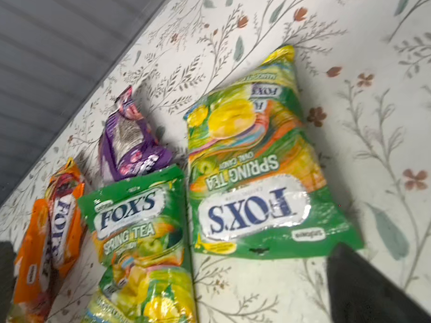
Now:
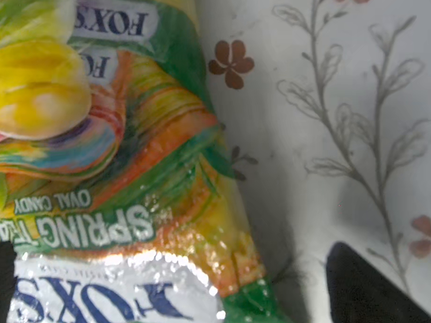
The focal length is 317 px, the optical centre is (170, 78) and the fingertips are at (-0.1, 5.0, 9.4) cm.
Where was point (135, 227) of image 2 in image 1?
[271, 164]
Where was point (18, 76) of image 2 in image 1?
[227, 114]
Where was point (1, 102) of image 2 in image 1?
[218, 125]
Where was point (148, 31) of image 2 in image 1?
[278, 93]
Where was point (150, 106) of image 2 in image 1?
[278, 117]
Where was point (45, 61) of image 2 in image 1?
[239, 107]
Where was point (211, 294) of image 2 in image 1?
[303, 191]
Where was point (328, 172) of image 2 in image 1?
[363, 156]
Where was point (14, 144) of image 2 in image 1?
[222, 141]
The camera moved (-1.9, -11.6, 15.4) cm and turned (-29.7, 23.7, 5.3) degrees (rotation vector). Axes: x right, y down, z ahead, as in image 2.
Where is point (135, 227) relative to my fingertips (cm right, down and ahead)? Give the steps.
Same point in image 1: (271, 164)
Lens distortion: small
Corrected for the turn = (271, 164) rotated by (29.7, -23.7, -5.3) degrees = (133, -10)
Parallax in y = -10 - 227 = -237 px
Pixels from centre = -10 - 78 = -88 px
Depth = (focal length * move down - pixels from centre * move ahead) / parallax = (317 * (-11.6) - (-88) * 15.4) / (-237) = (-3677.2 - (-1355.2)) / (-237) = -2322 / (-237) = 9.8 cm
Right of the camera ~ -1.1 cm
Down from the camera ~ 4.3 cm
From the fingertips = (right, down, depth) - fingertips = (-1.1, 4.3, 9.8) - (-0.1, 5.0, 9.4) = (-1.0, -0.7, 0.4) cm
Would the fingertips close on that exact spot? maybe
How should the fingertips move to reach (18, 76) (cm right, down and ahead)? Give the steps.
Same point in image 1: (227, 114)
Lens distortion: small
Corrected for the turn = (227, 114) rotated by (29.7, -23.7, -5.3) degrees = (85, -61)
Parallax in y = -61 - 76 = -137 px
Pixels from centre = -61 - 78 = -139 px
Depth = (focal length * move down - pixels from centre * move ahead) / parallax = (317 * (-11.6) - (-139) * 15.4) / (-137) = (-3677.2 - (-2140.6)) / (-137) = -1536.6 / (-137) = 11.2 cm
Right of the camera = (x - centre x) * depth / focal length = (18 - 170) * 11.2 / 317 = -5.4 cm
Down from the camera = (y - centre y) * depth / focal length = (76 - 78) * 11.2 / 317 = -0.1 cm
From the fingertips = (right, down, depth) - fingertips = (-5.4, -0.1, 11.2) - (-0.1, 5.0, 9.4) = (-5.3, -5.1, 1.8) cm
Would the fingertips close on that exact spot? no
